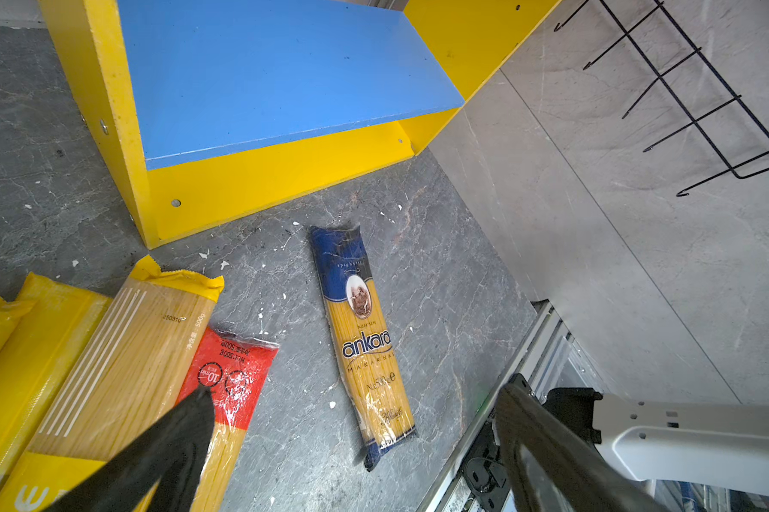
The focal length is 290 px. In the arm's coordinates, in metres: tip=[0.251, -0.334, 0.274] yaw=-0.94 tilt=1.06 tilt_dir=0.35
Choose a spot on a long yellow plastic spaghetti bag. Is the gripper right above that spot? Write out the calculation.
Long yellow plastic spaghetti bag: at (370, 371)
Where the gripper would land: (243, 418)
Offset right in the image ≈ 0.137 m
Offset up in the image ≈ 0.046 m
Image right, in the arm's axes = (cos(yaw), sin(yaw)) = (cos(-0.94), sin(-0.94)) = (0.590, -0.808)
Image up, in the arm's axes = (-sin(yaw), cos(yaw)) = (0.808, 0.590)
Move = offset right × image right + offset up × image up = 0.137 × (0.590, -0.808) + 0.046 × (0.808, 0.590) = (0.118, -0.084) m
Goal = tip + move = (0.251, -0.334) + (0.118, -0.084) = (0.369, -0.418) m
Length of the move = √(0.118² + (-0.084)²) = 0.145 m
Lined up (within 0.02 m)? 0.145 ≥ 0.02, so no
